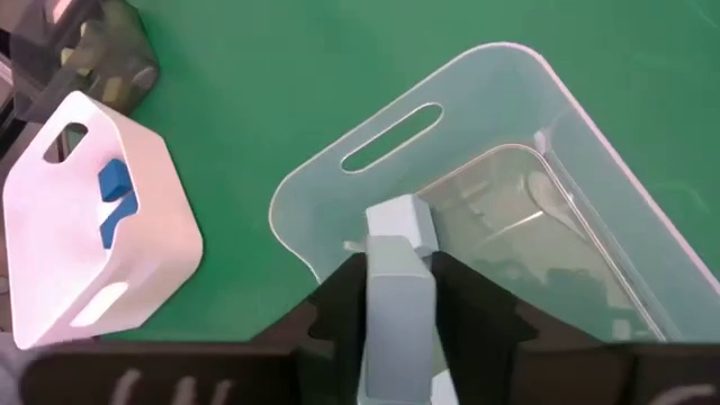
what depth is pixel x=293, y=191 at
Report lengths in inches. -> About 7.4 in.
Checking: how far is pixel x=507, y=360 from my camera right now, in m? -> That's 0.060 m.
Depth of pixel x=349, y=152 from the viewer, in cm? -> Maybe 17.9 cm.
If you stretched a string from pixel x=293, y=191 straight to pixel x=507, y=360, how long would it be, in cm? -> Estimated: 14.4 cm.
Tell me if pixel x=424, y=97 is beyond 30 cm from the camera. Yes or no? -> No.
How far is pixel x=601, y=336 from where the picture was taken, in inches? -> Close to 7.2 in.
